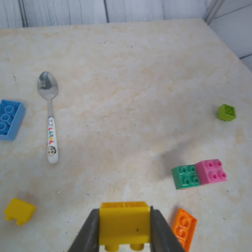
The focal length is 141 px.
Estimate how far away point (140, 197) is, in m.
0.264
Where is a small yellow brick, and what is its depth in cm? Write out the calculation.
Location: (19, 210)
Opposite edges: (7, 206), (31, 217)
Size in the image = sqrt((31 - 7)^2 + (217 - 206)^2) = 26 px
Physical size ≈ 3.9 cm
Distance = focal length * physical size / size in the image = 141 * 3.9 / 26 = 21.1 cm
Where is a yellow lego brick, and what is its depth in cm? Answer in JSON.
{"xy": [124, 226], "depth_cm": 8.4}
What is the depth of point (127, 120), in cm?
32.5
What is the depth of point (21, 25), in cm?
41.5
